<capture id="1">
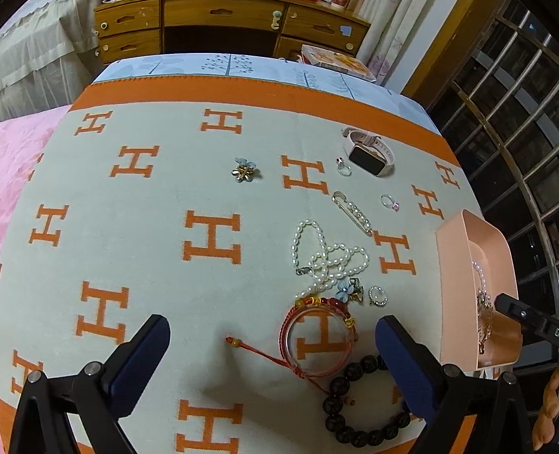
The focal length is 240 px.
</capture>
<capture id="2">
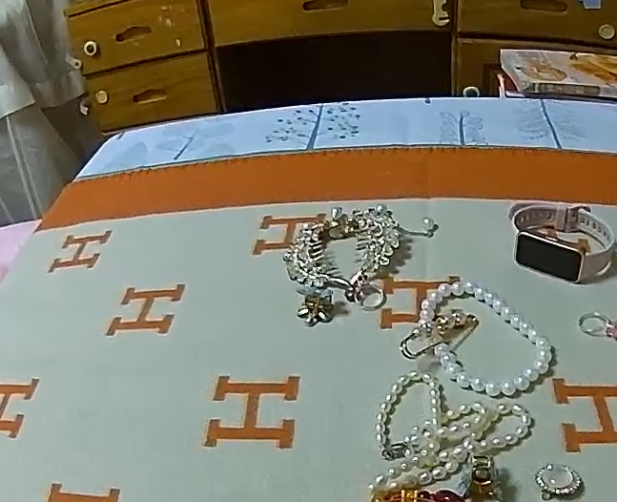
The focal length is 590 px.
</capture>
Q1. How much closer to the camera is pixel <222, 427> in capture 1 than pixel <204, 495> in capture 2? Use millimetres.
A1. 130

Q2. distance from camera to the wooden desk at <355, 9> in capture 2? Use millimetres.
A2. 1113

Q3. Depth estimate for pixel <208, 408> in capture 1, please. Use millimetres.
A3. 129

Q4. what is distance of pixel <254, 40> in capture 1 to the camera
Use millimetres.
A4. 833

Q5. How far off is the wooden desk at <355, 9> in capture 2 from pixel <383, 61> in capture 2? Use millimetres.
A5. 163

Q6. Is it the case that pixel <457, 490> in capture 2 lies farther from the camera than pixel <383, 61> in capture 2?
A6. no

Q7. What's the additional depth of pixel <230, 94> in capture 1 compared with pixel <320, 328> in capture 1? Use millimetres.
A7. 115

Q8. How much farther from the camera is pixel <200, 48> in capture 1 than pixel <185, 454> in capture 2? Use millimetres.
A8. 603

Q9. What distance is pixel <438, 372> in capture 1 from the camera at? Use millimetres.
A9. 59

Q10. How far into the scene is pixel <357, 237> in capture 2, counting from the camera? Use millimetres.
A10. 389

